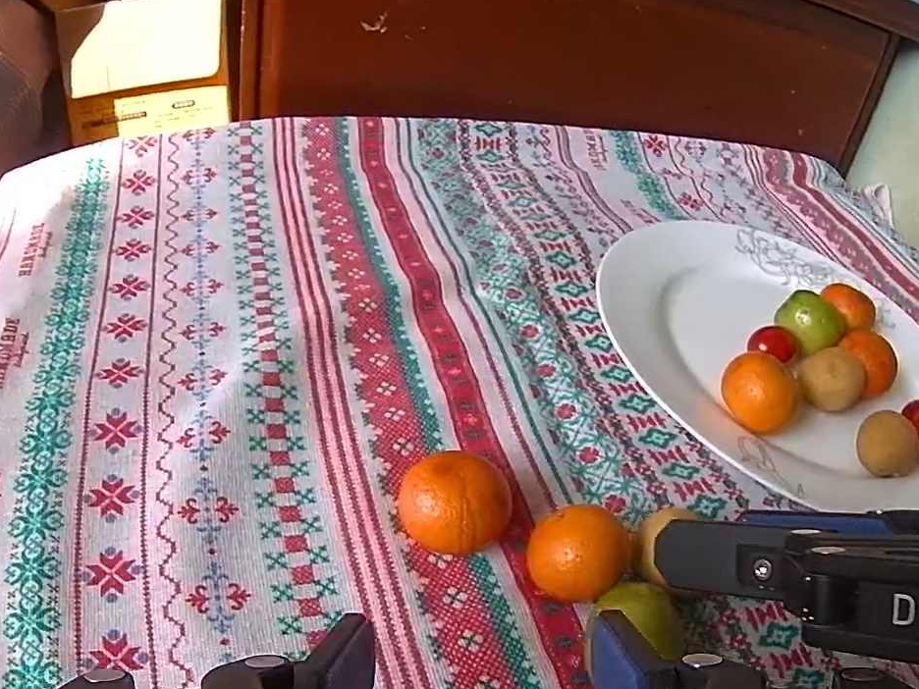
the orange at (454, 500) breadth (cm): 3.3
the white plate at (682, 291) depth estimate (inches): 13.3
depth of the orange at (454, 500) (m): 0.208
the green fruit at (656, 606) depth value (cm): 19.5
